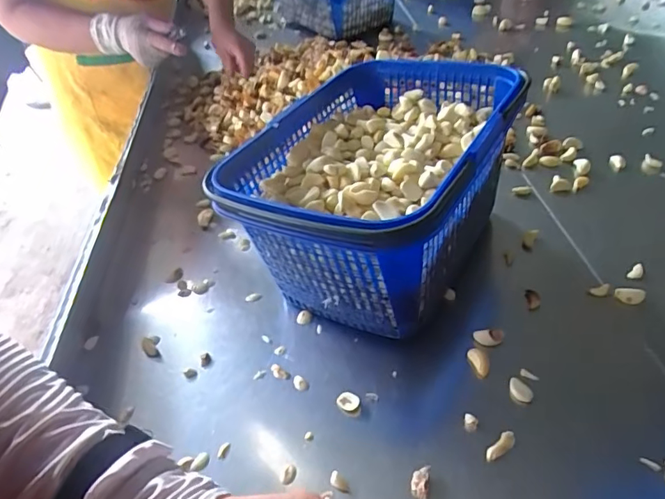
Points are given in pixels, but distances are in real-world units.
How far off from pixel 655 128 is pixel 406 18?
68.7cm

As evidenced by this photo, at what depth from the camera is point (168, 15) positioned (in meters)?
1.076

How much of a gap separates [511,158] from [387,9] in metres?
0.595

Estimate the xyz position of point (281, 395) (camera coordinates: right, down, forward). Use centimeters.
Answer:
(-4.9, 14.3, 48.7)

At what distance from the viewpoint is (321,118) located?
614 millimetres

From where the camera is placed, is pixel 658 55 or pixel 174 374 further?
pixel 658 55

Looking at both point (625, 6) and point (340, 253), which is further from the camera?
point (625, 6)

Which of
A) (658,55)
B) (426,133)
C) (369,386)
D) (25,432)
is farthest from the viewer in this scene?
(658,55)

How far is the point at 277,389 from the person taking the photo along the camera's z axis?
49.2 centimetres

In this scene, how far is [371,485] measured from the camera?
0.409 m

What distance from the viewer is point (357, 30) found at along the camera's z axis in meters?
1.145

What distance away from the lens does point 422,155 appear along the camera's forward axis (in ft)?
1.845

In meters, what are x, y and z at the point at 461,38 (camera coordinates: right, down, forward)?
(0.279, -0.457, 1.063)

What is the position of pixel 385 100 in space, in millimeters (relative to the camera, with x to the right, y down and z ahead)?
(69, -192, 640)

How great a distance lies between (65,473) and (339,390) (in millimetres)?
255

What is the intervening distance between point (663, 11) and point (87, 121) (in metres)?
1.306

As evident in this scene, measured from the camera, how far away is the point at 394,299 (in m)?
0.455

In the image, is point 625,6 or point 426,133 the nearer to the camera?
point 426,133

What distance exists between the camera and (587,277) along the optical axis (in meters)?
0.542

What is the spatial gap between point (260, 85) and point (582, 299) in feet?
2.078

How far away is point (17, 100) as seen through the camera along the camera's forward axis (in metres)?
2.342

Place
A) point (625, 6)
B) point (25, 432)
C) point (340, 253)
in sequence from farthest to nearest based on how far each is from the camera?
point (625, 6)
point (340, 253)
point (25, 432)

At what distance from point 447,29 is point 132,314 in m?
0.922
